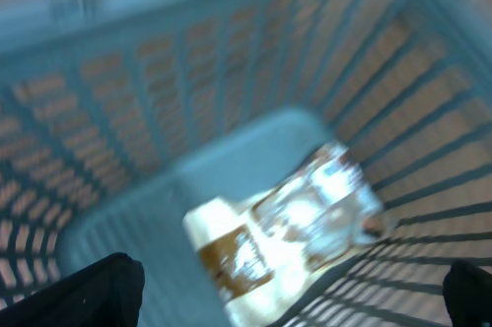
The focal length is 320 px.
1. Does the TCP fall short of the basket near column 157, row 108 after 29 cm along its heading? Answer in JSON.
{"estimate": false}
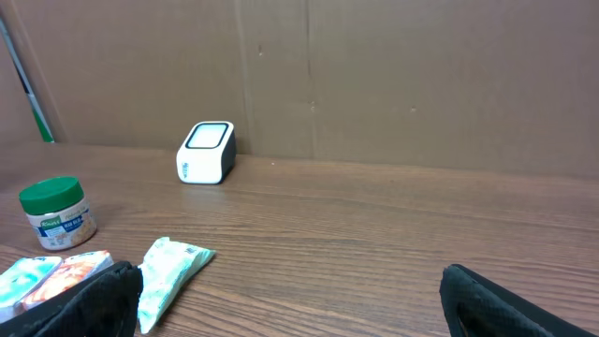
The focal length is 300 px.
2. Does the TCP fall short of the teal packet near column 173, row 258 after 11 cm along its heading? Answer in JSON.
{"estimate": true}
